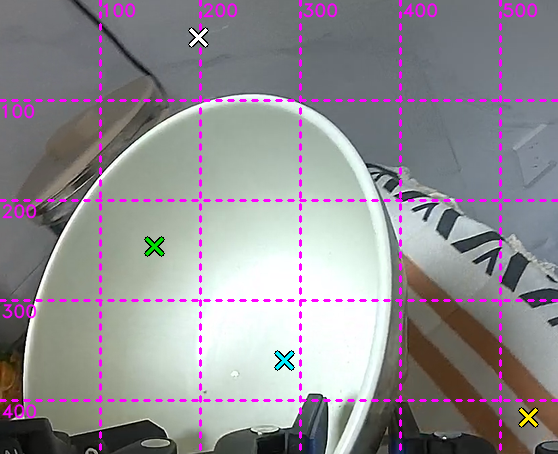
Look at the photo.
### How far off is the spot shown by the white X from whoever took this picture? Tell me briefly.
19.6 inches or so.

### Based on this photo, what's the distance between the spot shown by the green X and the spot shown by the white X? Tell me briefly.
Somewhere around 14.7 inches.

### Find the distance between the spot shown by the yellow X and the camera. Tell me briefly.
Approximately 9.8 inches.

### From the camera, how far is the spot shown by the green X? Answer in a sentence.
I'd say 7.4 inches.

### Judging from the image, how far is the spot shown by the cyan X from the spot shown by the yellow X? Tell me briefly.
~6.7 inches

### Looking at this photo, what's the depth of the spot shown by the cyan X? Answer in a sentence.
I'd say 6.9 inches.

